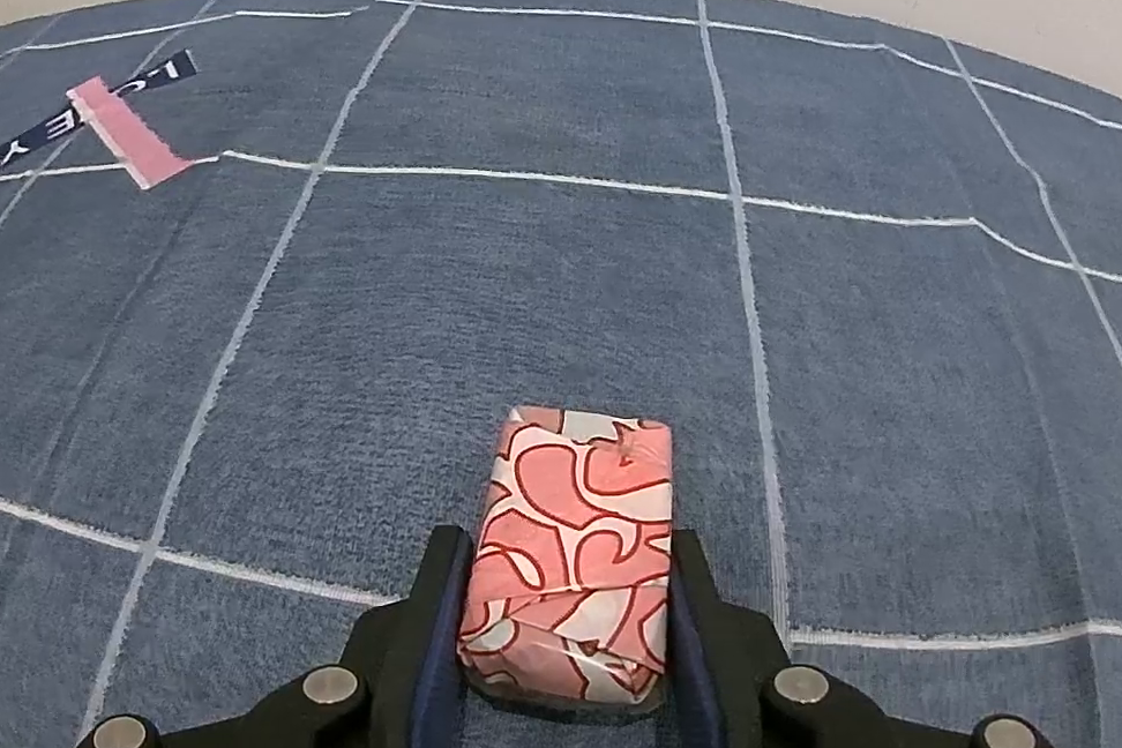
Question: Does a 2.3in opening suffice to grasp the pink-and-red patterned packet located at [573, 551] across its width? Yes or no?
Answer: yes

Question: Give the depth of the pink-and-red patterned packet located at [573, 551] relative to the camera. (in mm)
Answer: Close to 107mm.

